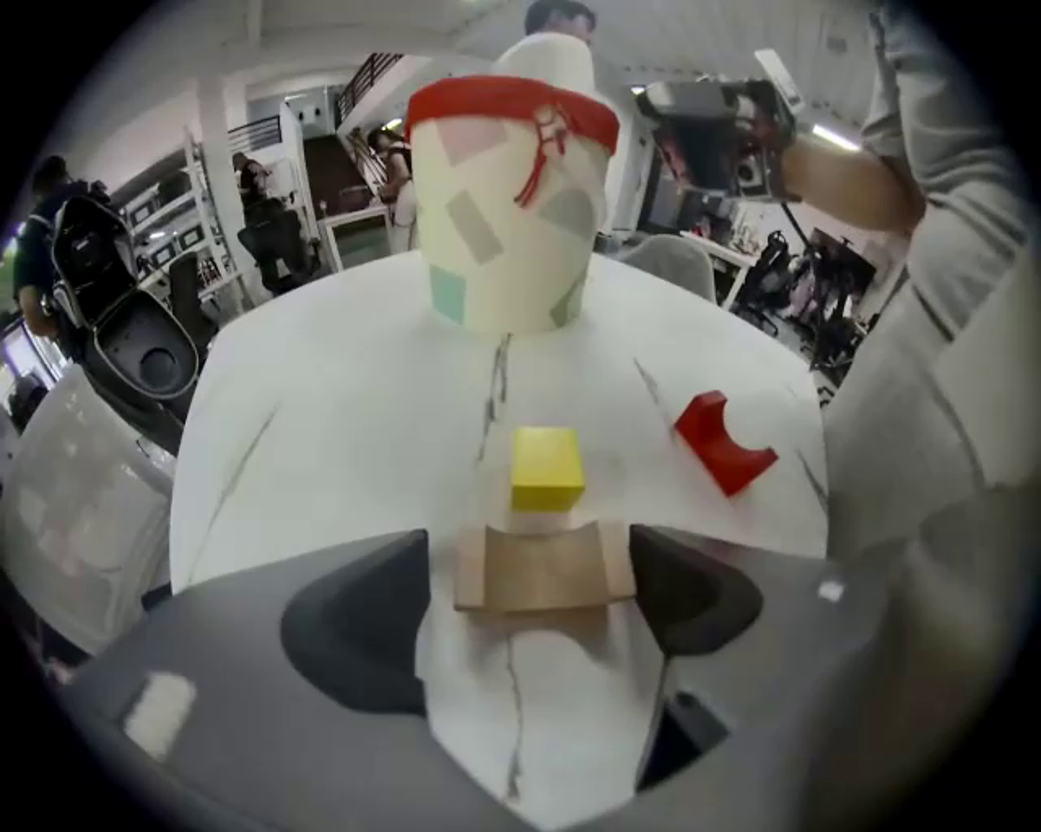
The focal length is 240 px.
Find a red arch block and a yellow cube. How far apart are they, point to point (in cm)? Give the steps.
Red arch block: pixel (732, 463), depth: about 12.3 cm
Yellow cube: pixel (547, 481), depth: about 9.8 cm
Offset across the image: about 11.9 cm
Depth offset = 12.3 - 9.8 = 2.5 cm
Distance = sqrt(offset across the image^2 + depth offset^2) = sqrt(11.9^2 + 2.5^2) = 12.2 cm
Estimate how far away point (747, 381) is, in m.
0.21
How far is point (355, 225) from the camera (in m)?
2.84
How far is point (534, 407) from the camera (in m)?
0.17
